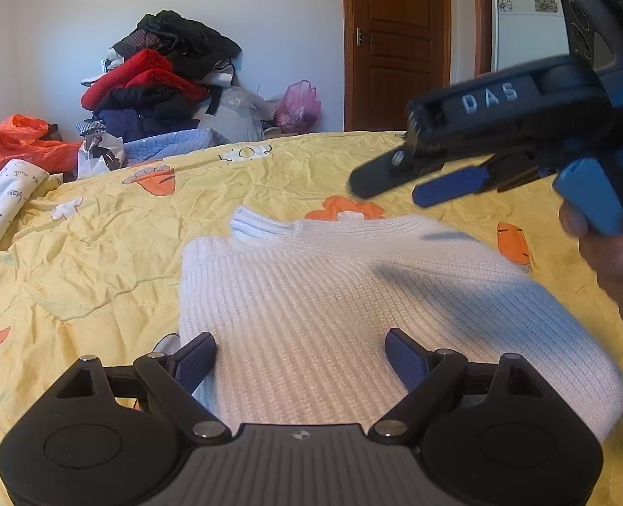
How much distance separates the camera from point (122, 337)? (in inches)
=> 8 inches
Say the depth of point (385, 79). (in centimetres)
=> 201 centimetres
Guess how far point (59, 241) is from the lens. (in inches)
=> 12 inches
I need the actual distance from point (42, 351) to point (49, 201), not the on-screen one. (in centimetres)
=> 37 centimetres
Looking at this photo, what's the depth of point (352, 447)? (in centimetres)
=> 5 centimetres
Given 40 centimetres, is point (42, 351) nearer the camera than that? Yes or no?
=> yes
